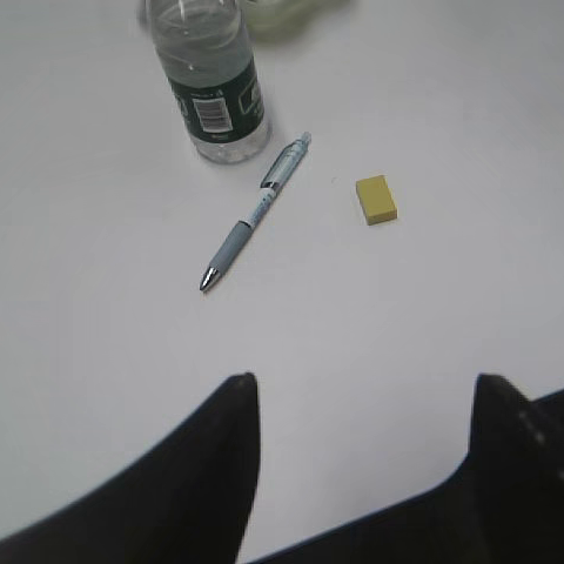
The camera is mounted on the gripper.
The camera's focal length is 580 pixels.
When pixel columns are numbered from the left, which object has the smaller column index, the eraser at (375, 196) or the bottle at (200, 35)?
the bottle
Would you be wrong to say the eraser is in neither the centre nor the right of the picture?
yes
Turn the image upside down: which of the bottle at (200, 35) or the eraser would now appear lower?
the bottle
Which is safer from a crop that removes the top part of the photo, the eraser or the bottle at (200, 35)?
the eraser
